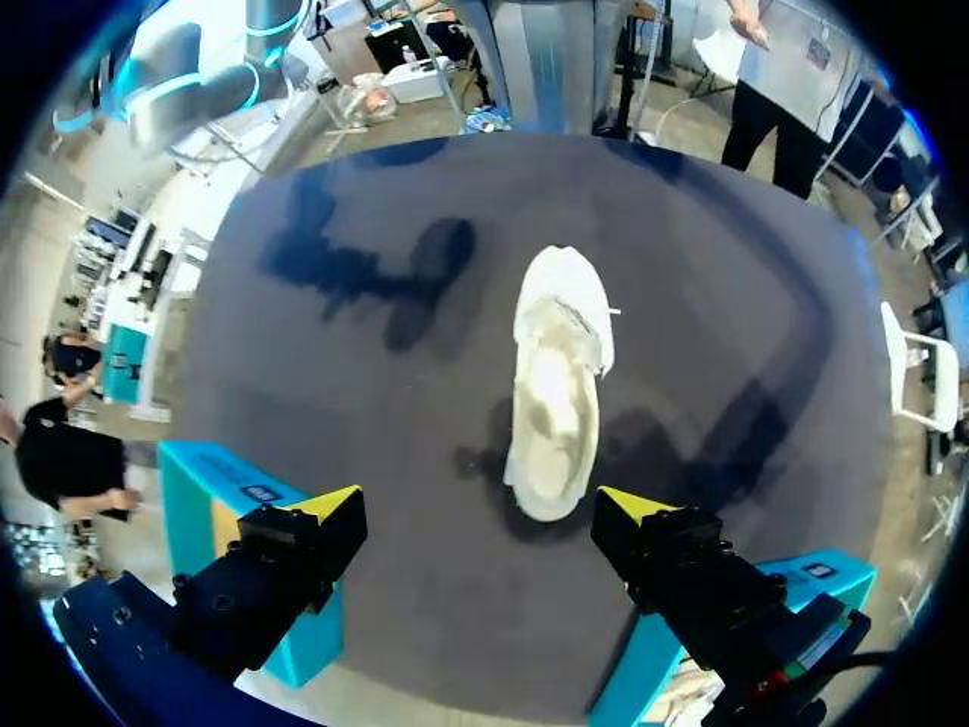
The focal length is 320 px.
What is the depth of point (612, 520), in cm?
8.8
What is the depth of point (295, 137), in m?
1.865
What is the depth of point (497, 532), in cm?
34.3
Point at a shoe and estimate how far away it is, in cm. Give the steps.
Location: (553, 386)
Endpoints: (514, 381), (595, 387)
Span in pixels = √((595 - 514)² + (387 - 381)²) = 81 px
Real span ≈ 6.9 cm
Distance from the camera = focal length × real span / span in pixels = 320 × 6.9 / 81 = 27.3 cm
